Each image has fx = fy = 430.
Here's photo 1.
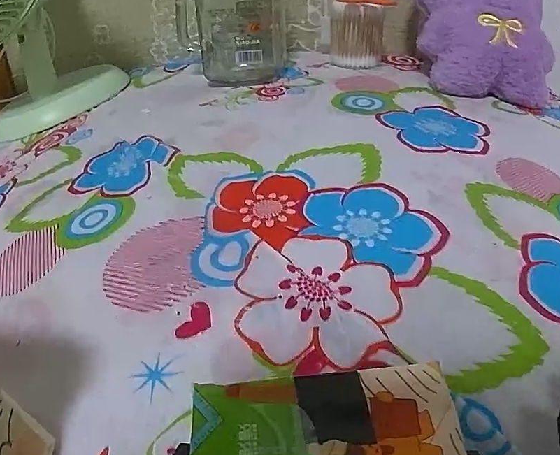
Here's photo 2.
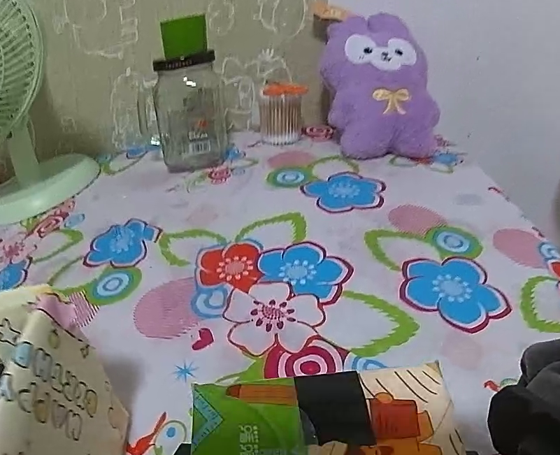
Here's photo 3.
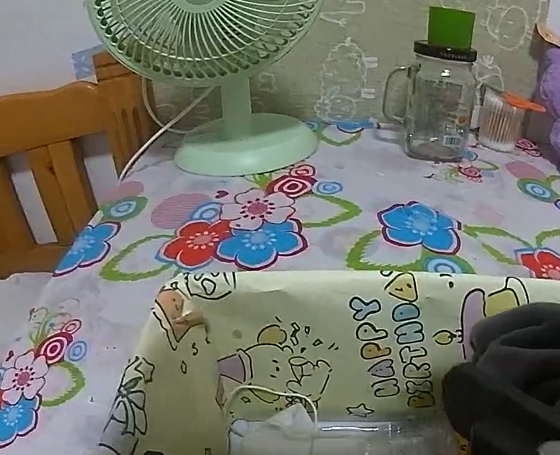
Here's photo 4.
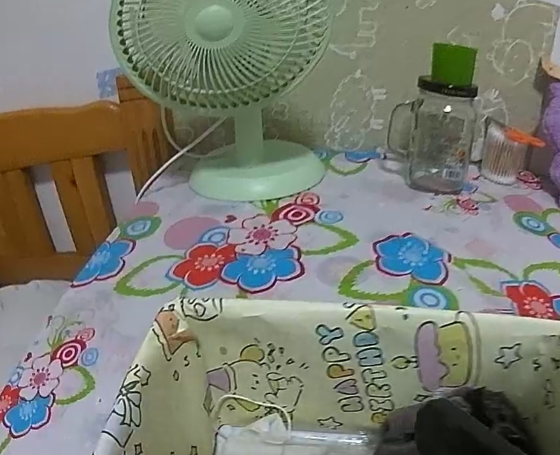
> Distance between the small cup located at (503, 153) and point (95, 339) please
53.7 centimeters
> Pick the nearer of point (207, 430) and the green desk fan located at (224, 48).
point (207, 430)
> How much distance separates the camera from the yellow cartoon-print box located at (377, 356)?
18.5 centimeters
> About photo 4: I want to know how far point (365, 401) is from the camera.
19.7 centimeters
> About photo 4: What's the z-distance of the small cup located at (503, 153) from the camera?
53.4 centimeters
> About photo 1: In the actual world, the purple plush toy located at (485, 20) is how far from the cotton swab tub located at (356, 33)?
13.1 centimeters
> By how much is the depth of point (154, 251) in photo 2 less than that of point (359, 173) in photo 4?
20.4 centimeters
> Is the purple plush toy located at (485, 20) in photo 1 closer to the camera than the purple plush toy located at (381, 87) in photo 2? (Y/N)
Y
